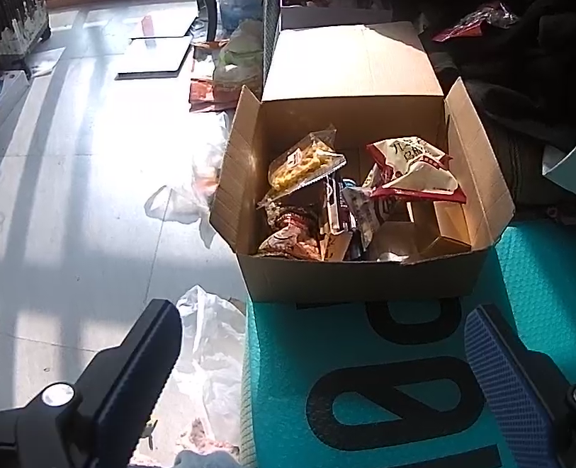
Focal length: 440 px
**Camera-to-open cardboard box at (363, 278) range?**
It's roughly 39.0 cm from the lens.

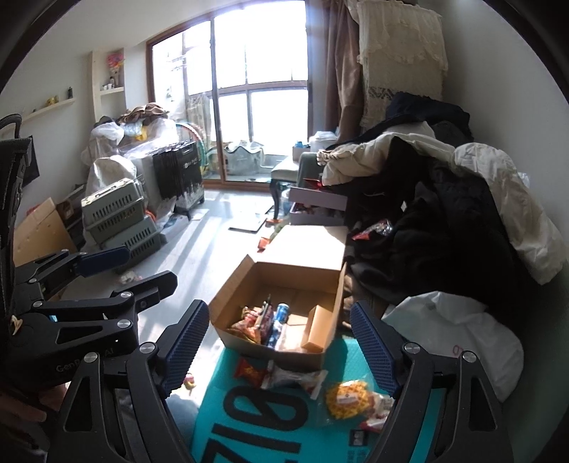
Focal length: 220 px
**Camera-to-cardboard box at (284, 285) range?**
It's roughly 60.8 cm from the lens.

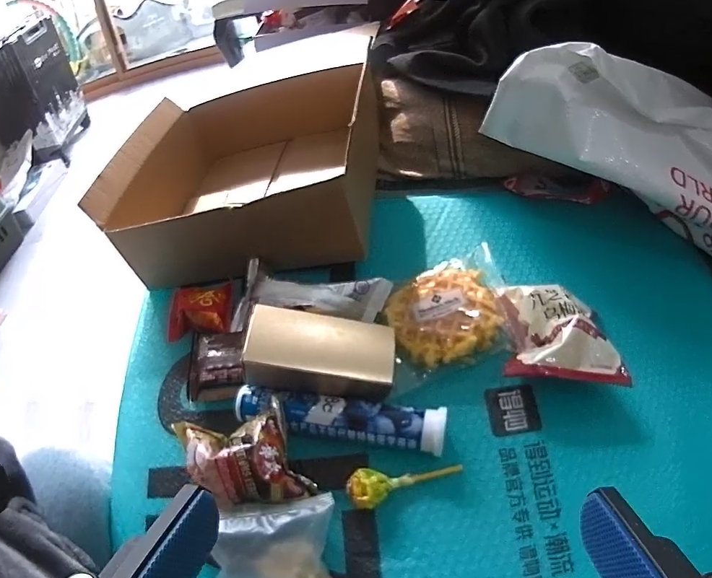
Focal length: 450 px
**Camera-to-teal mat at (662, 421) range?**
It's roughly 26.8 cm from the lens.

